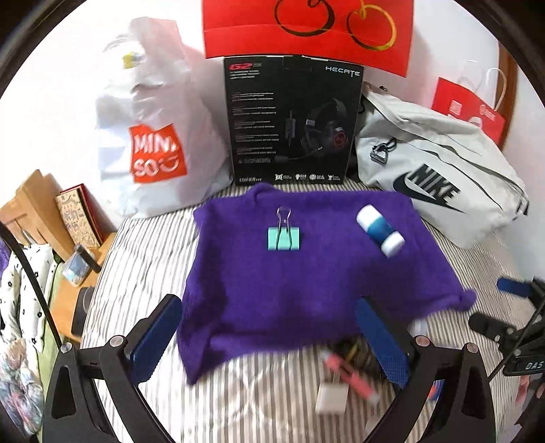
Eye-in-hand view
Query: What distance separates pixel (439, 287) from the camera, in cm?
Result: About 21.1 cm
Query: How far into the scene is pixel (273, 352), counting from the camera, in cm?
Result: About 19.4 cm
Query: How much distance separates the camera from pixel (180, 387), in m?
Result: About 0.166 m
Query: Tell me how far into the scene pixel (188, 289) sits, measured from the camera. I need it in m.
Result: About 0.207 m
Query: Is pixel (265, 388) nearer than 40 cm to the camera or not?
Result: Yes
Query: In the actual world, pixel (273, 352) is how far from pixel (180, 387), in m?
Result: About 0.111 m
